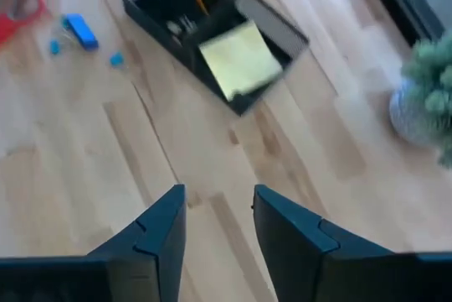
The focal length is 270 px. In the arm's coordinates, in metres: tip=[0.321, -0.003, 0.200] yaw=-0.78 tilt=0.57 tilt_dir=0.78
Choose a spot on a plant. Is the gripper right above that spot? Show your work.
Plant: pixel (436, 70)
Where the gripper would land: (207, 204)
Offset right in the image ≈ 0.224 m
Offset up in the image ≈ 0.130 m
Image right, in the arm's axes = (cos(yaw), sin(yaw)) = (cos(-0.78), sin(-0.78)) = (0.711, -0.703)
Image up, in the arm's axes = (-sin(yaw), cos(yaw)) = (0.703, 0.711)
Move = offset right × image right + offset up × image up = 0.224 × (0.711, -0.703) + 0.130 × (0.703, 0.711) = (0.251, -0.065) m
Target = tip + move = (0.321, -0.003) + (0.251, -0.065) = (0.572, -0.068) m
Length of the move = √(0.251² + (-0.065)²) = 0.259 m
Lined up (within 0.02 m)? 0.259 ≥ 0.02, so no
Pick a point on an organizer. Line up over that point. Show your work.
Organizer: pixel (176, 21)
Where the gripper would land: (207, 204)
Offset right in the image ≈ -0.040 m
Offset up in the image ≈ 0.230 m
Image right, in the arm's axes = (cos(yaw), sin(yaw)) = (cos(-0.78), sin(-0.78)) = (0.711, -0.703)
Image up, in the arm's axes = (-sin(yaw), cos(yaw)) = (0.703, 0.711)
Move = offset right × image right + offset up × image up = -0.040 × (0.711, -0.703) + 0.230 × (0.703, 0.711) = (0.133, 0.192) m
Target = tip + move = (0.321, -0.003) + (0.133, 0.192) = (0.454, 0.189) m
Length of the move = √(0.133² + 0.192²) = 0.234 m
Lined up before the move (within 0.02 m)? 0.234 ≥ 0.02, so no
